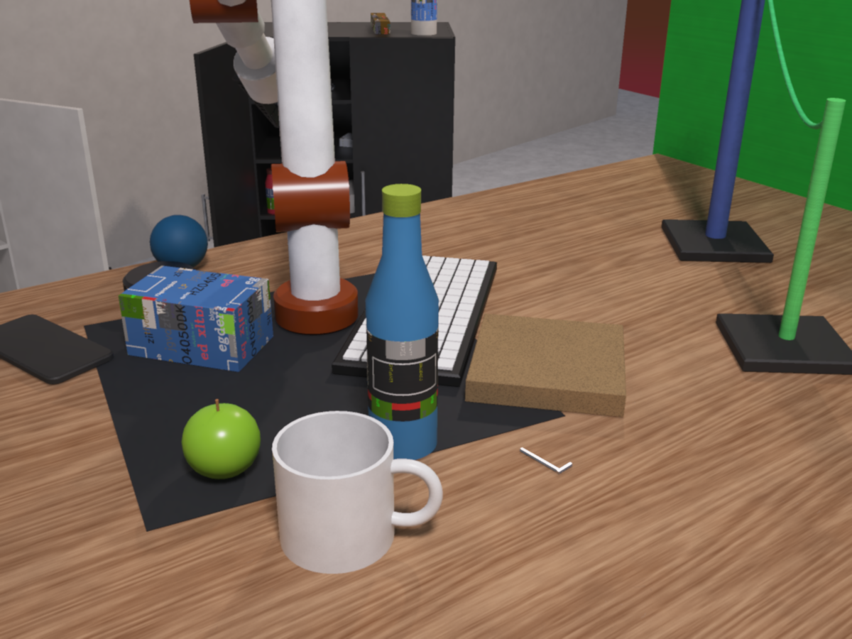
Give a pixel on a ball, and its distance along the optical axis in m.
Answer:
(179,240), 1.078 m

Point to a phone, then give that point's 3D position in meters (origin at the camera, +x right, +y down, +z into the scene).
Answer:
[49,349], at (-0.390, 0.031, 0.909)

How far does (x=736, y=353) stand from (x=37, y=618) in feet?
2.259

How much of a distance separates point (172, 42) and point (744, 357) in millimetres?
2827

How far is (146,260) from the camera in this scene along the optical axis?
3.378 meters

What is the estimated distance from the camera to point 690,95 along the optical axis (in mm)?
1547

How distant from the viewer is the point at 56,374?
86.3cm

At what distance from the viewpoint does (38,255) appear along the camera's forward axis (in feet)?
6.769

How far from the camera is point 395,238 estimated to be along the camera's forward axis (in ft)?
2.222

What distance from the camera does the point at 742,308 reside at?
1032 millimetres

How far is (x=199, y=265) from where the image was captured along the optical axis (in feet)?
3.733

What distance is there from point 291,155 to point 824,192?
0.531 meters

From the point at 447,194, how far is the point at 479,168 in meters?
1.861

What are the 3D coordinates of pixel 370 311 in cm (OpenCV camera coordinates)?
(-4.4, -0.7, 70.2)

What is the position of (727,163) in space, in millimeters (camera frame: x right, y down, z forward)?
(395, -204, 1152)

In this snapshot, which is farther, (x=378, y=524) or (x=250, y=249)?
(x=250, y=249)

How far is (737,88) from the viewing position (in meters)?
1.110

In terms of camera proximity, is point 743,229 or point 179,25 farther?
point 179,25

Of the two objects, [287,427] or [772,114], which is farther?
[772,114]
